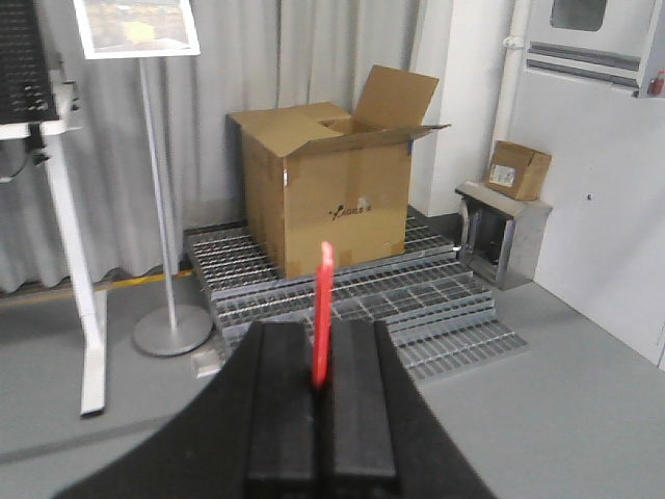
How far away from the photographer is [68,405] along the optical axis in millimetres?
1508

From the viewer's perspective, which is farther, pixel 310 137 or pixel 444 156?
pixel 444 156

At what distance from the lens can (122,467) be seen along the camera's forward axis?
0.070m

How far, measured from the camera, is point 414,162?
252.0 cm

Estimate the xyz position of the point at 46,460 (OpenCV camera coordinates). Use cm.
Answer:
(-71.2, 60.5, 133.8)

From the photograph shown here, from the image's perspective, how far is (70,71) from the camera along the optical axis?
1.785 metres

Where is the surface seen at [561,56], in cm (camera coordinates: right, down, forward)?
(88.9, -62.9, 191.6)

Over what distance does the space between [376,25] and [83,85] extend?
1146 millimetres

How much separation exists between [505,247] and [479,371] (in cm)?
59.0

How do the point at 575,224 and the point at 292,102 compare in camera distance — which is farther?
the point at 292,102

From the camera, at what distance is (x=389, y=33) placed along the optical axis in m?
2.132

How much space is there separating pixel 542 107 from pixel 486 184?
0.367 meters

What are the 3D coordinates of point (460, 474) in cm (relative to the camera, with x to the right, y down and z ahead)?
(1.9, 3.4, 7.2)

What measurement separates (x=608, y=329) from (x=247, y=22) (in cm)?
177.8

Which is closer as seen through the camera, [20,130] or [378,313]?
[20,130]

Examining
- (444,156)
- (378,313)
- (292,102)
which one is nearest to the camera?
(378,313)

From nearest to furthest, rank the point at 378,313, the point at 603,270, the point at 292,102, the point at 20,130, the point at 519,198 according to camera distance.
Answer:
the point at 20,130 → the point at 378,313 → the point at 603,270 → the point at 519,198 → the point at 292,102

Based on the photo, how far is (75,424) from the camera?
4.743 feet

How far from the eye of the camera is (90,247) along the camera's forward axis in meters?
2.059

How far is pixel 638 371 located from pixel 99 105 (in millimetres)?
2058

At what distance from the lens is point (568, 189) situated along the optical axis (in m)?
1.971

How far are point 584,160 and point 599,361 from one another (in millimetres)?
709

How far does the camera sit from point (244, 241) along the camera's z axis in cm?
206.5
